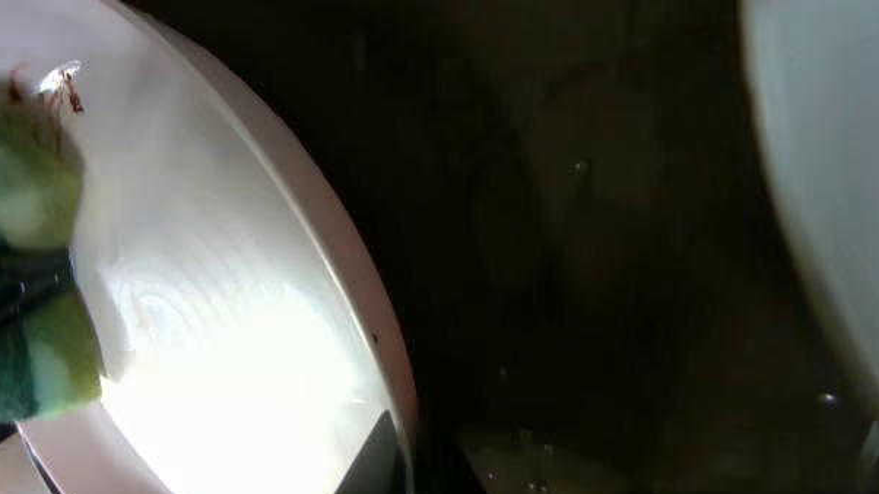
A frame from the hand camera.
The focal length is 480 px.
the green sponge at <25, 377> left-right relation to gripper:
Left
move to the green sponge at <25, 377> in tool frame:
Left 122 mm, down 24 mm and forward 47 mm
